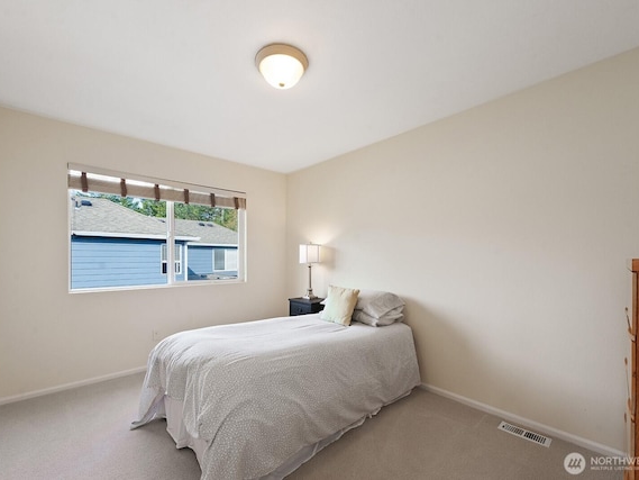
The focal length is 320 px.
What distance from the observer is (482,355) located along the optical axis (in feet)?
8.80

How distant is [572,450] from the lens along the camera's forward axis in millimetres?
2143

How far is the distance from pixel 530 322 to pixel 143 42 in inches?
126

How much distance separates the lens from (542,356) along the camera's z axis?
7.78 feet

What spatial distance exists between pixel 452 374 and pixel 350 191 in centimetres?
213

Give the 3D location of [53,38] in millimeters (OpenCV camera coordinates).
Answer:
(-1563, -1179, 1824)

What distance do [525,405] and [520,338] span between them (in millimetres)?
487

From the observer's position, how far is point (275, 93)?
247 cm

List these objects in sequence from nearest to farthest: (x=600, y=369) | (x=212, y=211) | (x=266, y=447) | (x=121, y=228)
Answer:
(x=266, y=447), (x=600, y=369), (x=121, y=228), (x=212, y=211)

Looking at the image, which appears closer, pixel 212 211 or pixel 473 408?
pixel 473 408

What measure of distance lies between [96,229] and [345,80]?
2803 mm

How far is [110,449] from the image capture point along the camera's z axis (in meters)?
2.02

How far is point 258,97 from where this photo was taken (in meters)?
2.52

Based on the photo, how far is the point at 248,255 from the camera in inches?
168

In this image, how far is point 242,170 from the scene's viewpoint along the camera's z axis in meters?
4.22

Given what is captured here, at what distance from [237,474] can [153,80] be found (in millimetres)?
2518

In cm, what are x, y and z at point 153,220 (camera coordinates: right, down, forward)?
(-188, -21, 354)

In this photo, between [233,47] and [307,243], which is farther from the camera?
[307,243]

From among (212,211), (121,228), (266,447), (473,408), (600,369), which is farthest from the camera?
(212,211)

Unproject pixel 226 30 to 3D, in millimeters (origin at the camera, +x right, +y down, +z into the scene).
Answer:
(-531, -1183, 1797)

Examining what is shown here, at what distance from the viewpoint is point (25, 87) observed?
7.56ft

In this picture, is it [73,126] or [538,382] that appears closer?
[538,382]

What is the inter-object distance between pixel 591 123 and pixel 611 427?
1.97 meters
